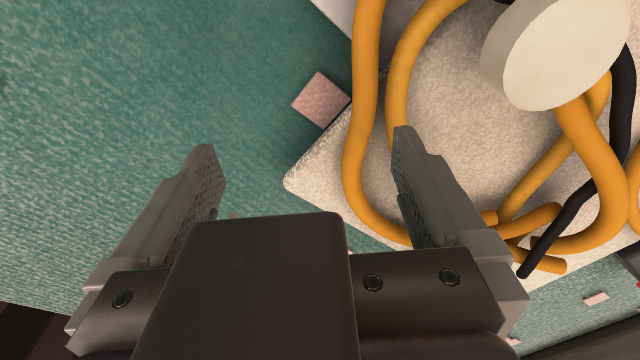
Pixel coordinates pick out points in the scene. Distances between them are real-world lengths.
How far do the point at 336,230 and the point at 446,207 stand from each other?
0.060m

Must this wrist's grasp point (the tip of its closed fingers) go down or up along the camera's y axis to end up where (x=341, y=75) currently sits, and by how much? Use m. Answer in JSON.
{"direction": "up", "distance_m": 0.067}

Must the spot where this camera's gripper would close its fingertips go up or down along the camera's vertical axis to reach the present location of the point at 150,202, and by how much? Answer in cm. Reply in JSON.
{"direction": "down", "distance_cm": 2.2}

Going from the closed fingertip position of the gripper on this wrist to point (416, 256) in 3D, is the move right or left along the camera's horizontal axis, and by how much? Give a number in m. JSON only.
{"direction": "right", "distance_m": 0.033}

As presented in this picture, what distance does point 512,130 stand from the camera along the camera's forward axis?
0.217m

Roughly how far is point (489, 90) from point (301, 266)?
205 millimetres

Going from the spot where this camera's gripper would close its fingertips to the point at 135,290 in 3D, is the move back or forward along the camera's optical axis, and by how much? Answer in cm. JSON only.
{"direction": "back", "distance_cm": 8.6}

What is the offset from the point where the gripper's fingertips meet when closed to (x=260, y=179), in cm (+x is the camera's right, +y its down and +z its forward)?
(-4.9, 1.2, 11.6)

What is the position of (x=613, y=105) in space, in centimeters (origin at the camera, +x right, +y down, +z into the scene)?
(18.1, -4.6, 17.6)

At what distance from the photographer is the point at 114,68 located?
0.202m

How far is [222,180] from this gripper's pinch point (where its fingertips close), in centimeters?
4.9

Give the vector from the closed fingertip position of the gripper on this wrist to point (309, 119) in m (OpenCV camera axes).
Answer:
(0.000, -0.038, 0.081)

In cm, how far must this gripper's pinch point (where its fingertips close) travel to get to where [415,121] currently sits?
9.6

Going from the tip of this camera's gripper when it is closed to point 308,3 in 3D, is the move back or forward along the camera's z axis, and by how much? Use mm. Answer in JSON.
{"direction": "forward", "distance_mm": 28}

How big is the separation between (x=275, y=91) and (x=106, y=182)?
0.182 m

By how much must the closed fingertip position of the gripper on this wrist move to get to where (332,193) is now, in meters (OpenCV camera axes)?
(0.019, 0.024, 0.086)

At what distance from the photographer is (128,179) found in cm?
26.2

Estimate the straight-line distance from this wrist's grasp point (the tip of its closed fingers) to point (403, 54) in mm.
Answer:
82

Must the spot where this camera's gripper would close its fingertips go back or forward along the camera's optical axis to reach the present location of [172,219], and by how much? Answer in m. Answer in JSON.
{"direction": "back", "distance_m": 0.051}

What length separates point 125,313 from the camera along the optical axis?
0.067 m
